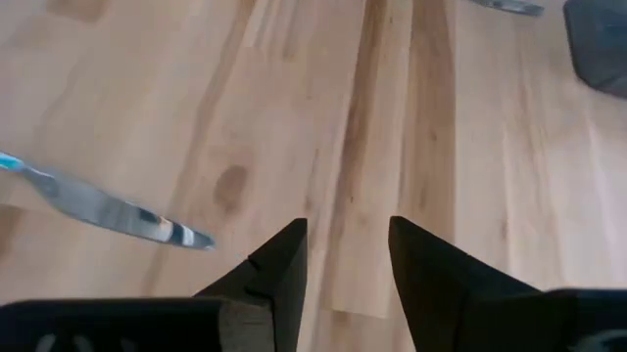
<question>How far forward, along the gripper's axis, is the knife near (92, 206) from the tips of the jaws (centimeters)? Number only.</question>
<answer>6.2</answer>
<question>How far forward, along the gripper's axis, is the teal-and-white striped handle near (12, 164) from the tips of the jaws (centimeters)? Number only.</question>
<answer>6.8</answer>
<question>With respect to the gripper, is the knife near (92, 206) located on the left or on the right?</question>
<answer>left</answer>
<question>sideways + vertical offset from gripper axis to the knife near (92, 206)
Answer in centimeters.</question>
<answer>13.7 to the left; 2.2 down</answer>
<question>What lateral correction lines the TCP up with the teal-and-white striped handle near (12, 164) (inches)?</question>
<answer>7.1 to the left</answer>
